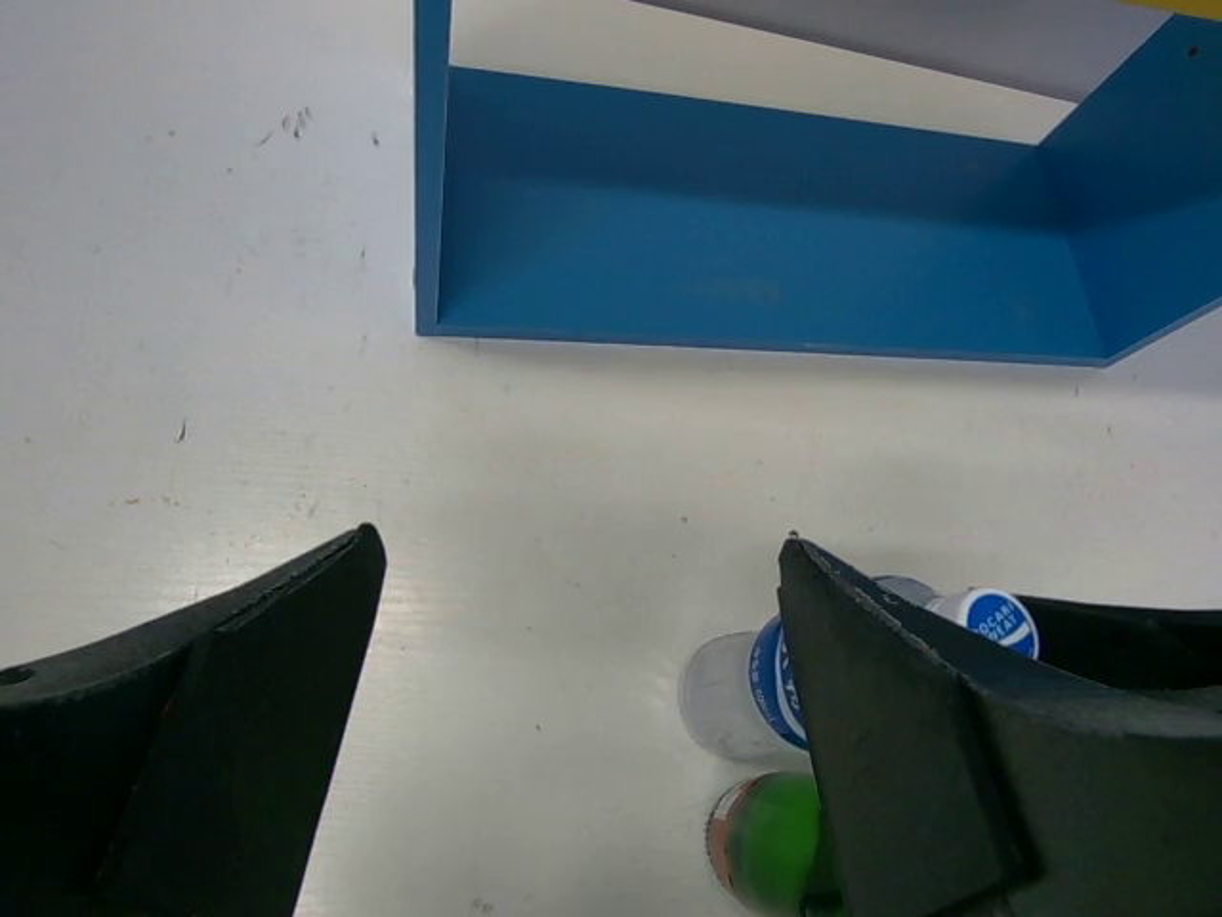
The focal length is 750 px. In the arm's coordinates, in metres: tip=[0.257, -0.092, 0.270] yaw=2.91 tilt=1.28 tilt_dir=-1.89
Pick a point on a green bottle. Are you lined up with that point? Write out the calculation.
Green bottle: at (770, 839)
Where the gripper would land if lowered vertically: (467, 680)
Error right in the picture ≈ 0.127 m
Error up in the picture ≈ -0.069 m
Picture right, in the arm's axes = (cos(yaw), sin(yaw)) = (cos(2.91), sin(2.91)) = (-0.973, 0.230)
Picture up, in the arm's axes = (-sin(yaw), cos(yaw)) = (-0.230, -0.973)
Move = error right × picture right + error up × picture up = 0.127 × (-0.973, 0.230) + (-0.069) × (-0.230, -0.973) = (-0.108, 0.096) m
Target = tip + move = (0.257, -0.092) + (-0.108, 0.096) = (0.149, 0.004) m
Length of the move = √((-0.108)² + 0.096²) = 0.144 m
Lined up (within 0.02 m)? 0.144 ≥ 0.02, so no
